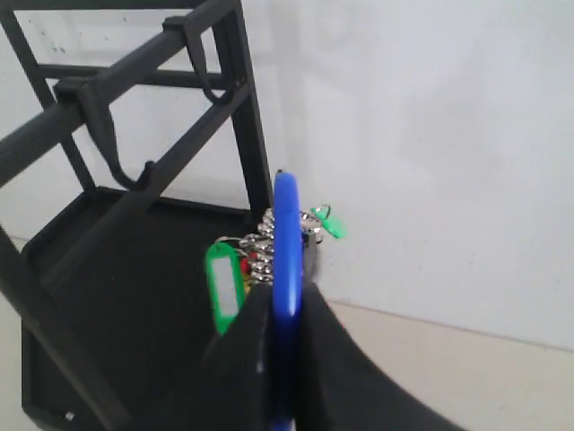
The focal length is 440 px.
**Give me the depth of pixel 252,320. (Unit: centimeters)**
9.4

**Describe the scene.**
A black rack with hooks on its bar stands on a light surface in front of a white wall. A long blue object is upright in the foreground, with a bunch of silver metal rings and green tags behind it. Dark, blurry shapes surround the lower part of the blue object.

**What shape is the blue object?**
It is long and narrow with a rounded top end.

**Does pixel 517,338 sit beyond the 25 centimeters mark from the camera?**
yep

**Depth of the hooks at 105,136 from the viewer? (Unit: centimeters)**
20.2

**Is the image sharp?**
No, the image is somewhat soft, and the dark area at the bottom is especially blurry.

